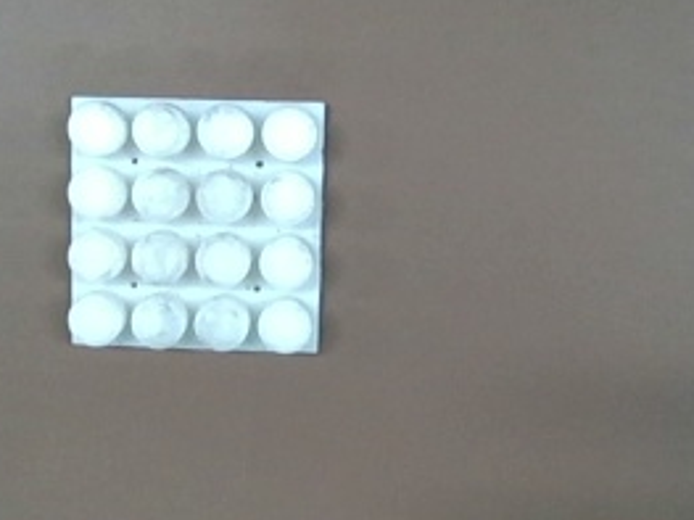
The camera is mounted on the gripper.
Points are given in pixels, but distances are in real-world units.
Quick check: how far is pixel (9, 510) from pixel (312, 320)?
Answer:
7.7 inches.
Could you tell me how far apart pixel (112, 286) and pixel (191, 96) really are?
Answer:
4.1 inches.
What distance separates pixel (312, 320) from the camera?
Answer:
20.5 inches.
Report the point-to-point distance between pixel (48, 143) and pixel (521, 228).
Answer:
9.6 inches.
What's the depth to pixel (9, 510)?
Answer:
21.3 inches.
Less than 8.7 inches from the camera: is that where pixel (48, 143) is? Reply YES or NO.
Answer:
NO.
